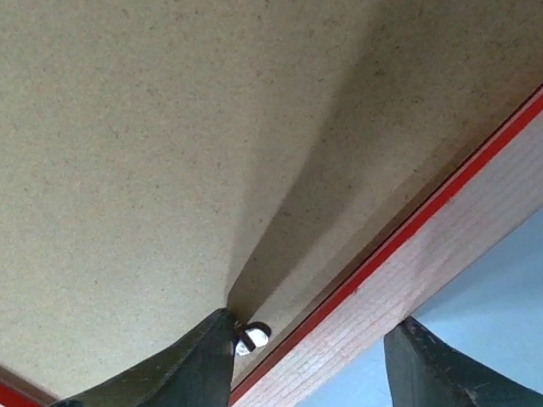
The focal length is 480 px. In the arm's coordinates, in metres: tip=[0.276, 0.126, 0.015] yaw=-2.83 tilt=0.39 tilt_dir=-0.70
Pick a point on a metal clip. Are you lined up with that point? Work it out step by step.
Metal clip: pixel (254, 336)
Going straight down, the gripper lands at: (309, 317)
Error right in the picture ~ -0.017 m
Error up in the picture ~ -0.007 m
Picture right, in the arm's axes = (cos(yaw), sin(yaw)) = (cos(-2.83), sin(-2.83)) = (-0.952, -0.307)
Picture up, in the arm's axes = (-sin(yaw), cos(yaw)) = (0.307, -0.952)
Move = error right * picture right + error up * picture up = -0.017 * (-0.952, -0.307) + (-0.007) * (0.307, -0.952) = (0.014, 0.012) m
New position = tip + move = (0.276, 0.126) + (0.014, 0.012) = (0.290, 0.138) m
Distance to move = sqrt(0.014**2 + 0.012**2) = 0.018 m
Lined up (within 0.02 m)? 0.018 < 0.02, so yes
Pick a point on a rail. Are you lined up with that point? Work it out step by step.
Rail: pixel (524, 150)
Going straight down, the gripper lands at: (309, 317)
Error right in the picture ~ 0.047 m
Error up in the picture ~ 0.062 m
Picture right, in the arm's axes = (cos(yaw), sin(yaw)) = (cos(-2.83), sin(-2.83)) = (-0.952, -0.307)
Picture up, in the arm's axes = (-sin(yaw), cos(yaw)) = (0.307, -0.952)
Move = error right * picture right + error up * picture up = 0.047 * (-0.952, -0.307) + 0.062 * (0.307, -0.952) = (-0.026, -0.073) m
New position = tip + move = (0.276, 0.126) + (-0.026, -0.073) = (0.250, 0.053) m
Distance to move = sqrt((-0.026)**2 + (-0.073)**2) = 0.077 m
Lined up (within 0.02 m)? 0.077 >= 0.02, so no
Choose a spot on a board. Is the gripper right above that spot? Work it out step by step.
Board: pixel (94, 141)
Going straight down, the gripper lands at: (309, 317)
Error right in the picture ~ -0.056 m
Error up in the picture ~ 0.056 m
Picture right, in the arm's axes = (cos(yaw), sin(yaw)) = (cos(-2.83), sin(-2.83)) = (-0.952, -0.307)
Picture up, in the arm's axes = (-sin(yaw), cos(yaw)) = (0.307, -0.952)
Move = error right * picture right + error up * picture up = -0.056 * (-0.952, -0.307) + 0.056 * (0.307, -0.952) = (0.071, -0.036) m
New position = tip + move = (0.276, 0.126) + (0.071, -0.036) = (0.347, 0.090) m
Distance to move = sqrt(0.071**2 + (-0.036)**2) = 0.080 m
Lined up (within 0.02 m)? 0.080 >= 0.02, so no
